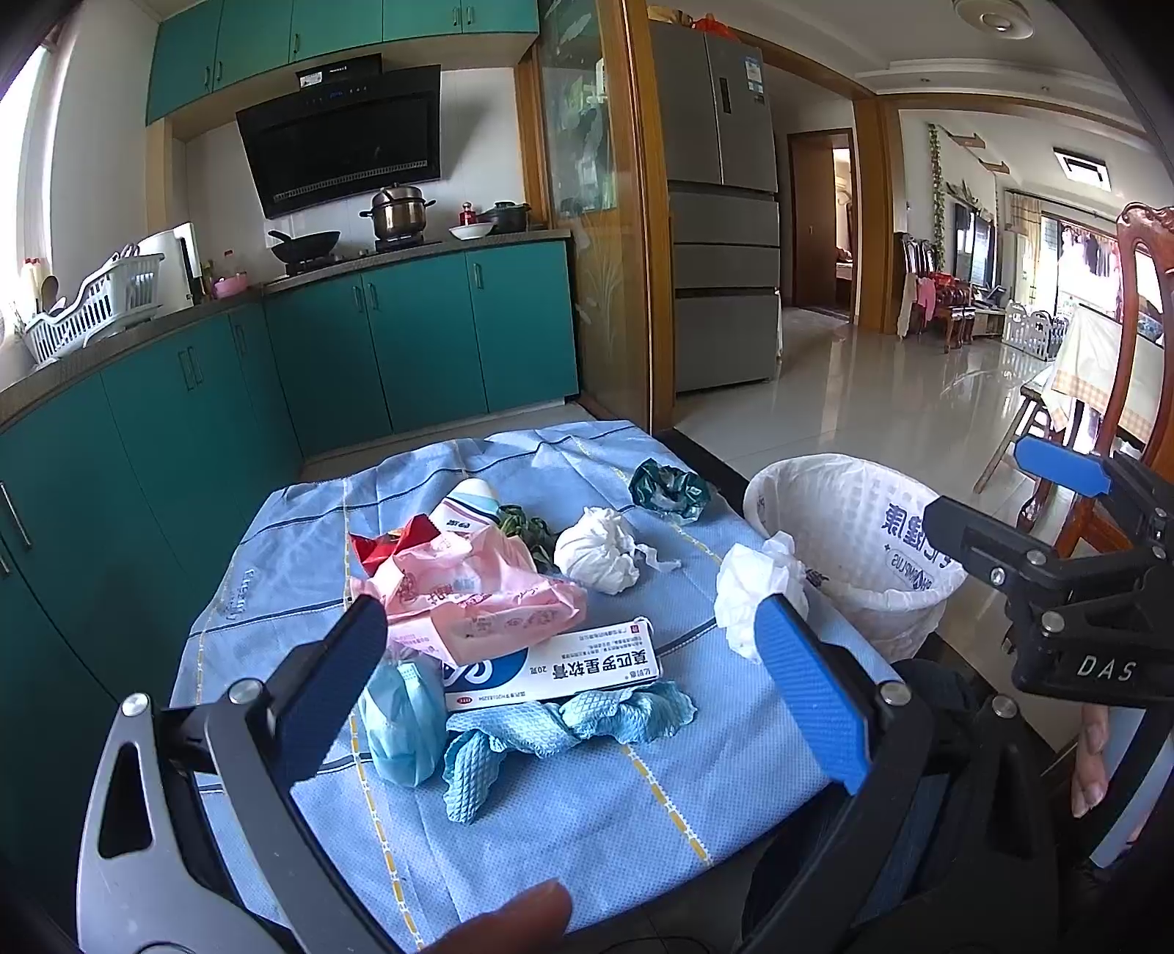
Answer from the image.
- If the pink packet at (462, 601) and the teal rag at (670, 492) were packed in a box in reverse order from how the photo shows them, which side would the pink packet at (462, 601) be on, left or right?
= right
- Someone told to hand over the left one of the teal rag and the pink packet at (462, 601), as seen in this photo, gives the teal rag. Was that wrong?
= yes
